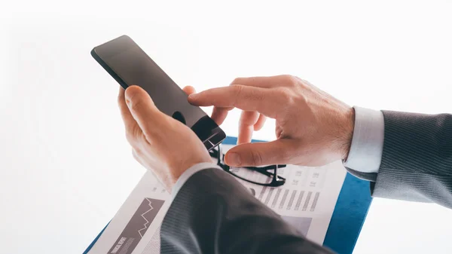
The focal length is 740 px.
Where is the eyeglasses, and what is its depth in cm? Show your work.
Location: (251, 171)
Endpoints: (210, 156), (285, 182)
Apparent size = √((285 - 210)² + (182 - 156)²) = 79 px
Physical size ≈ 8.8 cm
Depth = focal length · physical size / apparent size = 740 · 8.8 / 79 = 82.4 cm
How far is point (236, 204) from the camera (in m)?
0.58
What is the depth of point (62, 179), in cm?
109.4
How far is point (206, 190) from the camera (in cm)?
58.9
